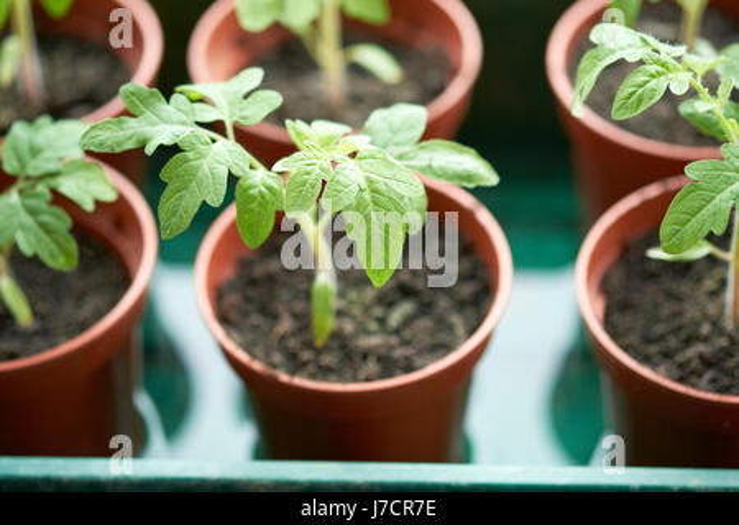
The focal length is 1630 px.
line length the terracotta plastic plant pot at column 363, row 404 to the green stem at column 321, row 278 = 40 millimetres.
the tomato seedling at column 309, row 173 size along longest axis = 108 millimetres.
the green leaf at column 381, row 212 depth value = 418 millimetres.
